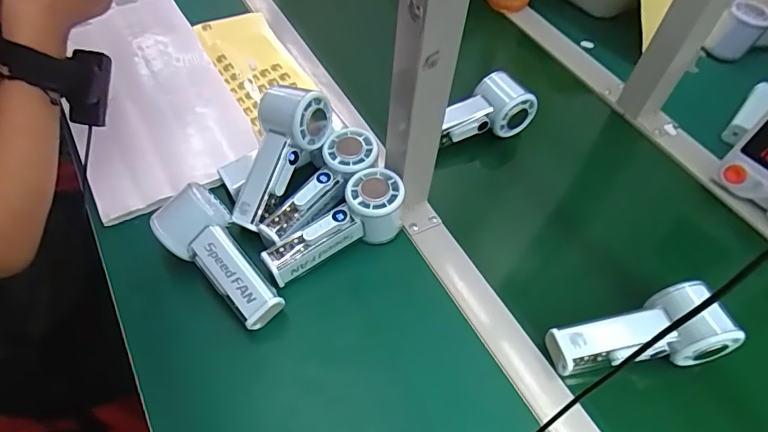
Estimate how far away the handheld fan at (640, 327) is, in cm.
43.8
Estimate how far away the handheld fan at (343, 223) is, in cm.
48.5
